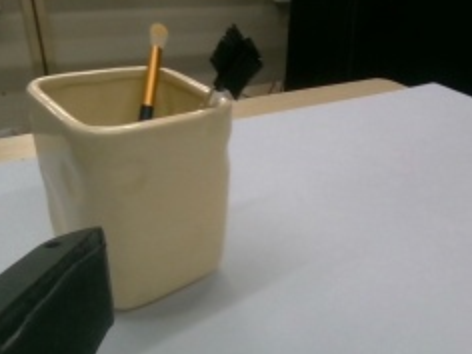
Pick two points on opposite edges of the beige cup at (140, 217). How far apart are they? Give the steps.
Actual size ≈ 13.3 cm
Endpoints: (126, 69), (149, 300)
Size in pixels = √((149 - 126)² + (300 - 69)²) = 232 px
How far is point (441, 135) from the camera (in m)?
0.51
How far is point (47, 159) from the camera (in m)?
0.21
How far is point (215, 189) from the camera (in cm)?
23.2
